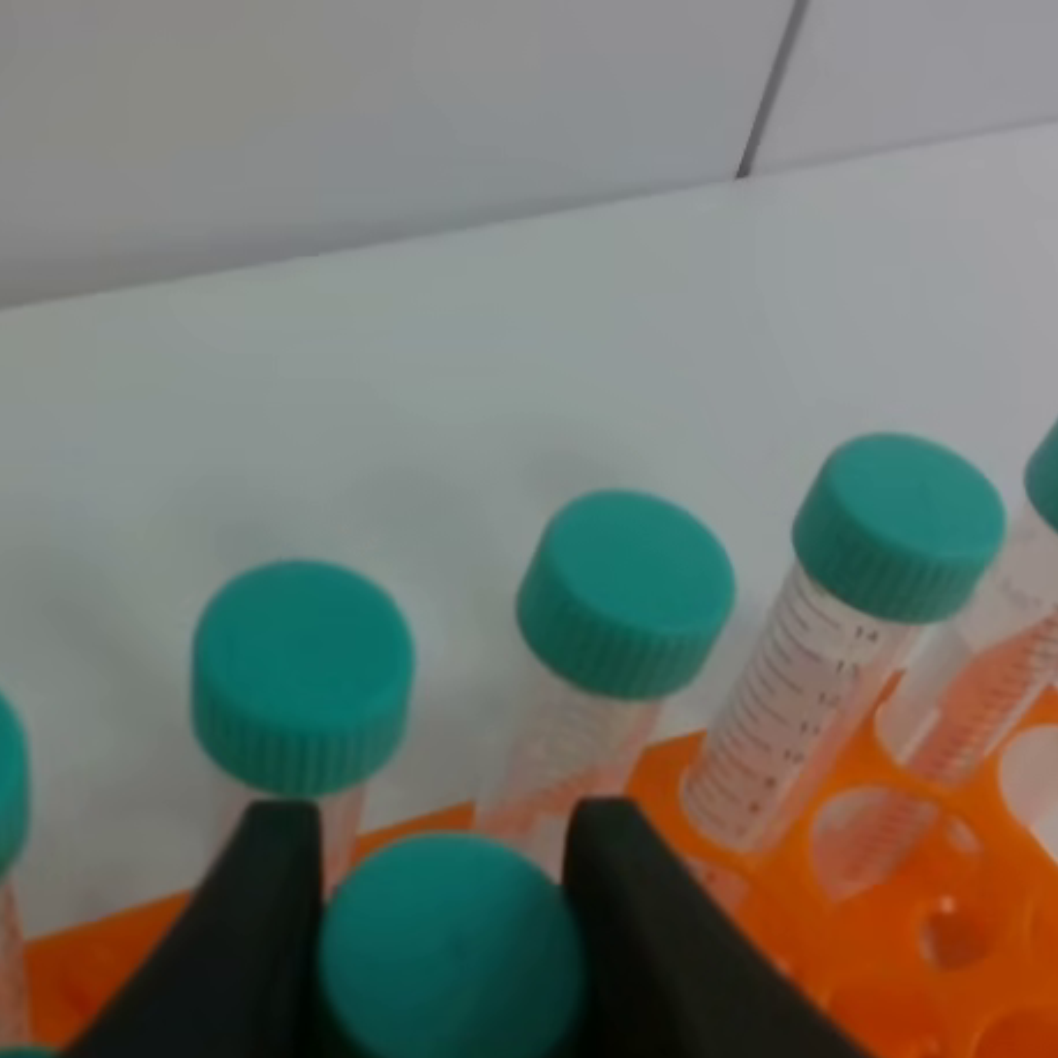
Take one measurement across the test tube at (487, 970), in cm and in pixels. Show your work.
Actual size ≈ 2.0 cm
Edges: (317, 970), (585, 970)
Apparent size = 585 − 317 = 268 px
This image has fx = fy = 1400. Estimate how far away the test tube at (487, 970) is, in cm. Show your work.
Depth = focal length × actual size ÷ apparent size = 1400 × 2.0 ÷ 268 = 10.4 cm
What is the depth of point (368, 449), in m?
0.340
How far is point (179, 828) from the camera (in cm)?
26.0
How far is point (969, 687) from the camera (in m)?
0.197
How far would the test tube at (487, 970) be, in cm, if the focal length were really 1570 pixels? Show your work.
Depth = focal length × actual size ÷ apparent size = 1570 × 2.0 ÷ 268 = 11.7 cm
